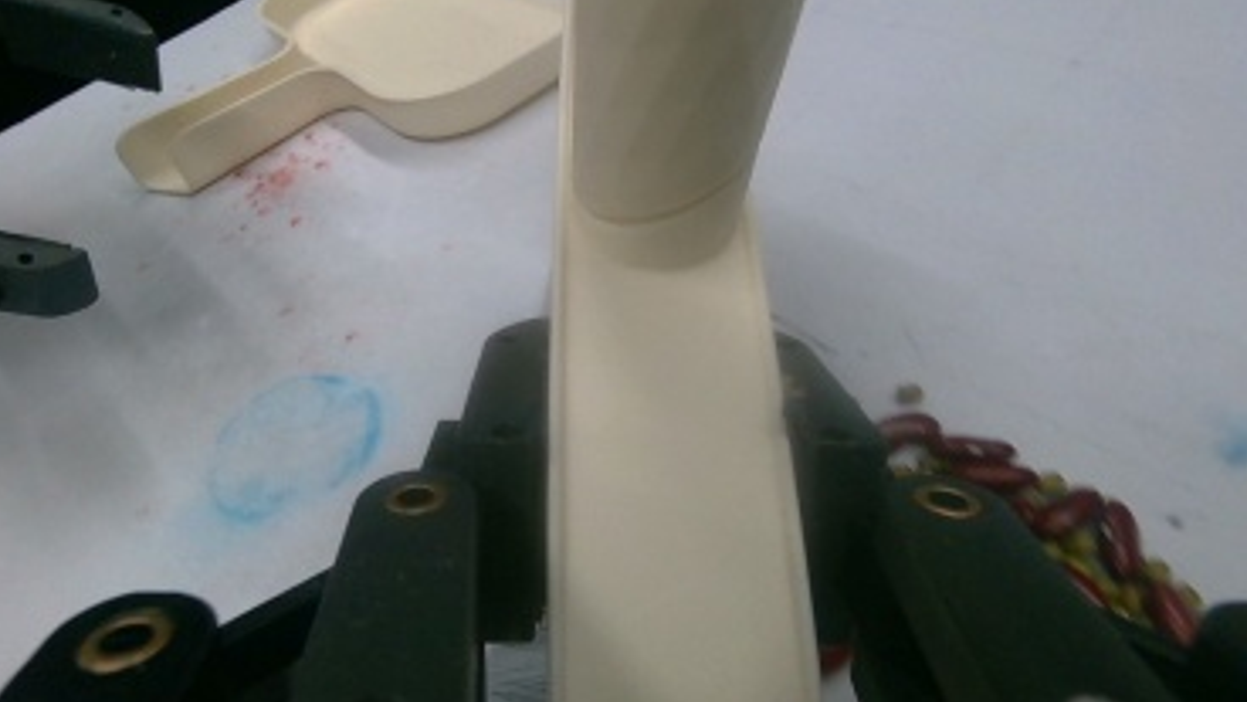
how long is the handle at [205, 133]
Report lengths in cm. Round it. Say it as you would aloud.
nine centimetres

